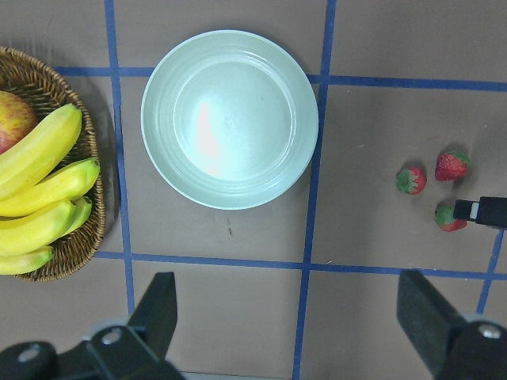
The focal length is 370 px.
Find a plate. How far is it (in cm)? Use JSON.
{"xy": [230, 116], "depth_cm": 42.4}
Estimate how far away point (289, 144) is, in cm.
42.6
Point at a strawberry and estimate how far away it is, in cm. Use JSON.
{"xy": [453, 164], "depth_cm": 40.9}
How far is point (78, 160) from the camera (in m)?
0.433
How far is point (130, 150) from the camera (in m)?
0.448
